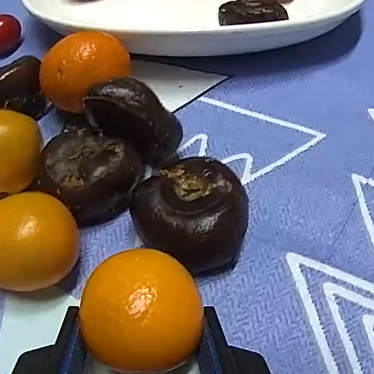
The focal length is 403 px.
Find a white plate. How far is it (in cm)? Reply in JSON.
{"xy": [330, 17], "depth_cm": 17.4}
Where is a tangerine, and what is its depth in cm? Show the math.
Position in the image: (140, 309)
Opposite edges: (79, 311), (203, 311)
Size in pixels = 203 - 79 = 124 px
True size ≈ 3.4 cm
Distance from the camera = focal length * true size / size in pixels = 403 * 3.4 / 124 = 11.1 cm
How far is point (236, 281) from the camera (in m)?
0.14
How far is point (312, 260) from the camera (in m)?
0.14
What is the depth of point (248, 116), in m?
0.18
